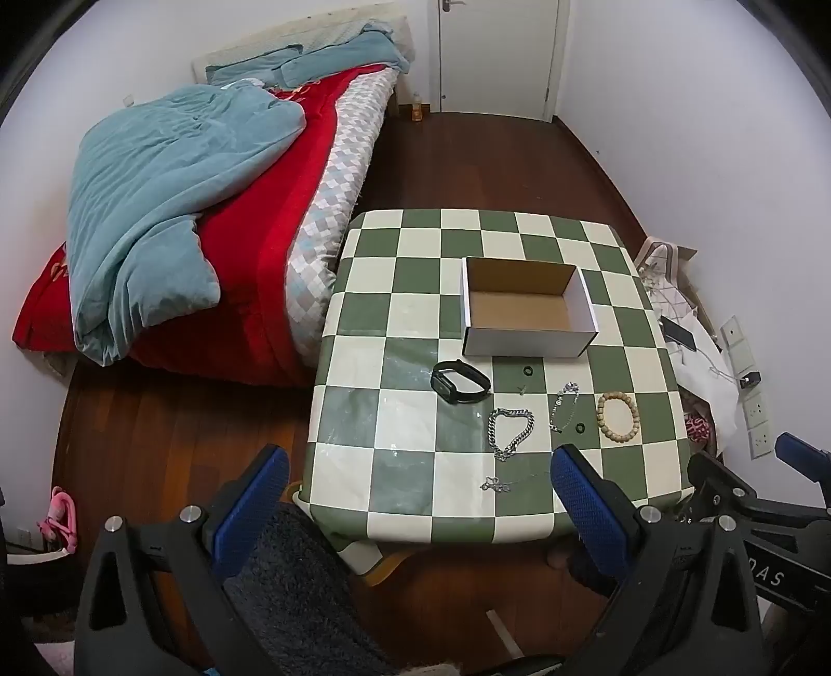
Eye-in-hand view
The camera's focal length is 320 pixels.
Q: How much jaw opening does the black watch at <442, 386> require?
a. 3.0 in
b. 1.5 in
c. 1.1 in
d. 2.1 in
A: a.
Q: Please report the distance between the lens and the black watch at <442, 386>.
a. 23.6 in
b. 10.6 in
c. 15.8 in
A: c.
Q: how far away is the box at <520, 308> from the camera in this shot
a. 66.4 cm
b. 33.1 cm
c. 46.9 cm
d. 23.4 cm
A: c.
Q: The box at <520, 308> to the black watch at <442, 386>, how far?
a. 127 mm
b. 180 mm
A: b.
